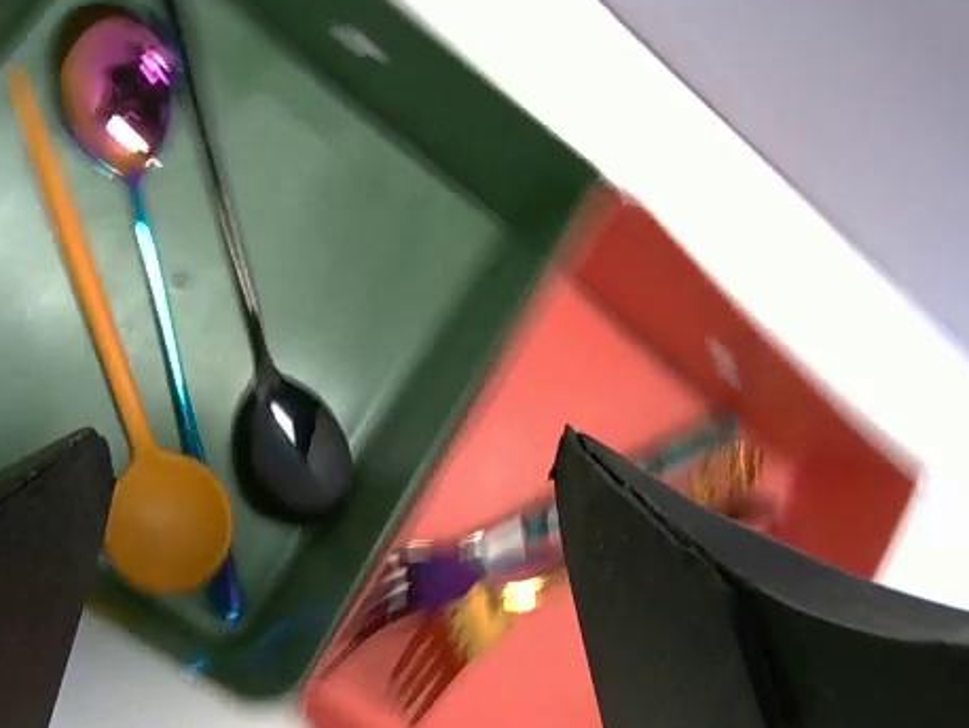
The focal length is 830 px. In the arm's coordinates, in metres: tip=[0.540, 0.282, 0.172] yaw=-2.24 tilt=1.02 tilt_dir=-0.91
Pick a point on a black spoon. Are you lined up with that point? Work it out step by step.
Black spoon: pixel (293, 451)
Where the gripper would land if it went straight down: (199, 441)
Error right in the image ≈ 0.029 m
Error up in the image ≈ -0.003 m
Image right, in the arm's axes = (cos(yaw), sin(yaw)) = (cos(-2.24), sin(-2.24)) = (-0.620, -0.784)
Image up, in the arm's axes = (-sin(yaw), cos(yaw)) = (0.784, -0.620)
Move = error right × image right + error up × image up = 0.029 × (-0.620, -0.784) + (-0.003) × (0.784, -0.620) = (-0.020, -0.021) m
New position = tip + move = (0.540, 0.282) + (-0.020, -0.021) = (0.520, 0.261) m
Distance to move = √((-0.020)² + (-0.021)²) = 0.029 m
Lined up (within 0.02 m)? 0.029 ≥ 0.02, so no
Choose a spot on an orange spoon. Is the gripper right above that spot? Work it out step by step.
Orange spoon: pixel (166, 544)
Where the gripper would land if it went straight down: (199, 441)
Error right in the image ≈ -0.012 m
Error up in the image ≈ -0.034 m
Image right, in the arm's axes = (cos(yaw), sin(yaw)) = (cos(-2.24), sin(-2.24)) = (-0.620, -0.784)
Image up, in the arm's axes = (-sin(yaw), cos(yaw)) = (0.784, -0.620)
Move = error right × image right + error up × image up = -0.012 × (-0.620, -0.784) + (-0.034) × (0.784, -0.620) = (-0.019, 0.030) m
New position = tip + move = (0.540, 0.282) + (-0.019, 0.030) = (0.521, 0.312) m
Distance to move = √((-0.019)² + 0.030²) = 0.036 m
Lined up (within 0.02 m)? 0.036 ≥ 0.02, so no
